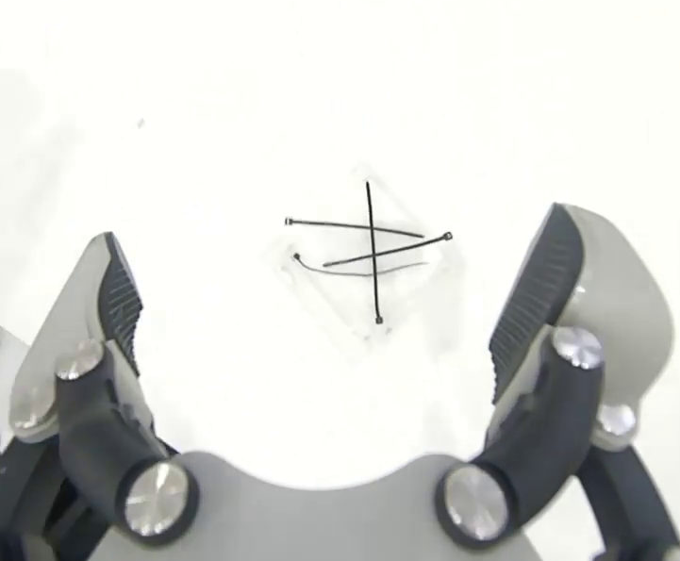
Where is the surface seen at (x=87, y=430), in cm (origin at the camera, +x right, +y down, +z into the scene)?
(-4.3, 2.4, 7.5)

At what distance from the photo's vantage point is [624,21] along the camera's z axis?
9.87 inches

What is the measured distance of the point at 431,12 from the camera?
270mm

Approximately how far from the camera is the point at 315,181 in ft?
1.00

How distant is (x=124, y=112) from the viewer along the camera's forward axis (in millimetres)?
324

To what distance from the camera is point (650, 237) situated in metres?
0.27

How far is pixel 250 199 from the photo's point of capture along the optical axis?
31.5 centimetres

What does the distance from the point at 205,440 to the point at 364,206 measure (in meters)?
0.22

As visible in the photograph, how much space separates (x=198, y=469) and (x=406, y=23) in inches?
11.98

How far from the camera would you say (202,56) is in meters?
0.31

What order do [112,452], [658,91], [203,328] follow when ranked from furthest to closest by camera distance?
[203,328]
[658,91]
[112,452]

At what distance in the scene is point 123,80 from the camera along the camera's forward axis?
0.32m

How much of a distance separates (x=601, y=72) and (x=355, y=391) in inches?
10.70

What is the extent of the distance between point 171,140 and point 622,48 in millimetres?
328

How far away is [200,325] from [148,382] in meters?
0.07

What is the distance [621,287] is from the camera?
85 mm

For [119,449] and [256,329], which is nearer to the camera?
[119,449]

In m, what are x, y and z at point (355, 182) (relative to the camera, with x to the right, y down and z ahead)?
(0.010, -0.073, 0.298)

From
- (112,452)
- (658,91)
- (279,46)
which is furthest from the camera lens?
(279,46)

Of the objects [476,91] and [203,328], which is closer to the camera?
[476,91]

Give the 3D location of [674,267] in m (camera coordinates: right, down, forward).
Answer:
(0.205, -0.012, 0.271)

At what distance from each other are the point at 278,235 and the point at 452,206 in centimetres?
12.7

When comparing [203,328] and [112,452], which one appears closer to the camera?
[112,452]
